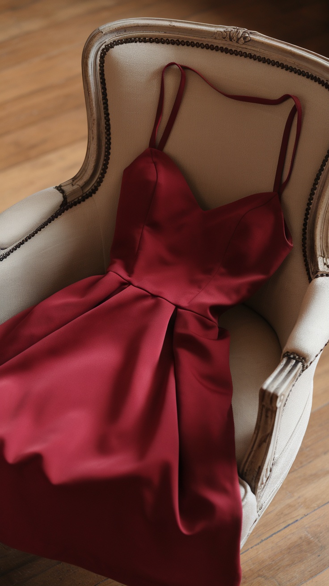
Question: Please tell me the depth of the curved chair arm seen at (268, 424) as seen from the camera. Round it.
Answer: around 1.6 m

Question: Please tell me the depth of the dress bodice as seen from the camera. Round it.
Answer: around 1.9 m

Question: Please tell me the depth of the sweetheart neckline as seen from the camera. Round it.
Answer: around 1.9 m

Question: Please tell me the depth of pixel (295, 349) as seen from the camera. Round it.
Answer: around 1.6 m

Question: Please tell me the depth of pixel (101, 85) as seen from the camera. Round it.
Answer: around 1.9 m

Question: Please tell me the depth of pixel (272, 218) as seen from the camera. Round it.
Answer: around 1.8 m

